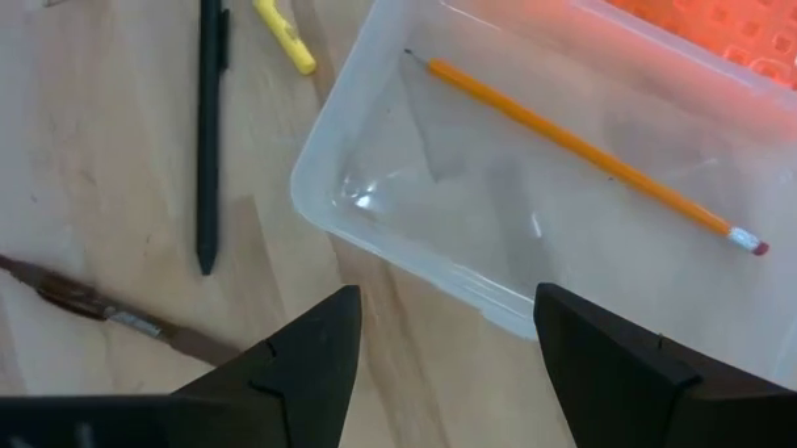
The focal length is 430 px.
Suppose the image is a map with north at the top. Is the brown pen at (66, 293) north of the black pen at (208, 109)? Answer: No
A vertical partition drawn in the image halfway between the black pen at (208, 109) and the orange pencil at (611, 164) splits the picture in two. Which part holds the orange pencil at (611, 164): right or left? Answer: Right
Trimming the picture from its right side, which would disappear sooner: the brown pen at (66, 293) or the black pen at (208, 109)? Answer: The black pen
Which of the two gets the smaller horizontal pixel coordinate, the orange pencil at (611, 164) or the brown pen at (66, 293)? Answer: The brown pen
